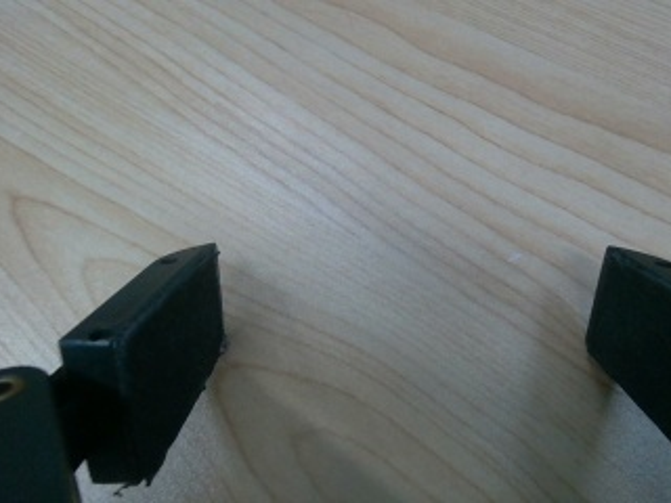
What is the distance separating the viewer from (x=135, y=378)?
0.06 meters

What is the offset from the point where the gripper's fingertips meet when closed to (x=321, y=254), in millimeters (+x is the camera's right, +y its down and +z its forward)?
(-18, -8, 0)

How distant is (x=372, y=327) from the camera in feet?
0.34

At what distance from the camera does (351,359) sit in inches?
3.93

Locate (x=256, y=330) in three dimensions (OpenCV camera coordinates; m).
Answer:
(-0.018, 0.018, 0.104)

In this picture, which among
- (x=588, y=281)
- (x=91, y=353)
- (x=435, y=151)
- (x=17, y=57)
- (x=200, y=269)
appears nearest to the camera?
(x=91, y=353)

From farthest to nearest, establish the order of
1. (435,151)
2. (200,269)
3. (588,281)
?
1. (435,151)
2. (588,281)
3. (200,269)

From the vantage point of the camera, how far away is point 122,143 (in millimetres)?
131

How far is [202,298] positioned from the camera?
0.276 feet

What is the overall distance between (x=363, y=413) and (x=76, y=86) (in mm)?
129

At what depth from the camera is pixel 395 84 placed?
0.450 ft

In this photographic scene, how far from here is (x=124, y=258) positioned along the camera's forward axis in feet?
0.38

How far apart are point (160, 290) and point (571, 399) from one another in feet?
0.27

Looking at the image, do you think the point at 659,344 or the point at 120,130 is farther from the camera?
the point at 120,130

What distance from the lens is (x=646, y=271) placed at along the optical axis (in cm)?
7.3

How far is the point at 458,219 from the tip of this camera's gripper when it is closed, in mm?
24

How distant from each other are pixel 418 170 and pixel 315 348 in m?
0.06

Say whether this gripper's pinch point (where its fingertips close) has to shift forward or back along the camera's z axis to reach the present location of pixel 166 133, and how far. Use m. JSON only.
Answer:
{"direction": "forward", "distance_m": 0.021}

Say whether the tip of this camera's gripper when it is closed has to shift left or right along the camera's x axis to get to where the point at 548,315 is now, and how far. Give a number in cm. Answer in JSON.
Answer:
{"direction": "right", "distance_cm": 3.4}

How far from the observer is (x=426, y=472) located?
8.8cm

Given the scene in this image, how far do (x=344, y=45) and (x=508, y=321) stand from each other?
10.1cm

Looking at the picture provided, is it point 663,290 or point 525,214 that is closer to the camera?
point 663,290

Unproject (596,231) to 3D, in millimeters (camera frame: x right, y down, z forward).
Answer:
(66, -5, 111)

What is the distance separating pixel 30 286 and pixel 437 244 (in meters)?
0.10

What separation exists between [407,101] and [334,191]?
3.8 cm

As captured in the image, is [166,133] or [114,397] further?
[166,133]

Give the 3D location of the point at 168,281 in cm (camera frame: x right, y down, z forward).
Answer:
(-2.7, 0.5, 7.5)
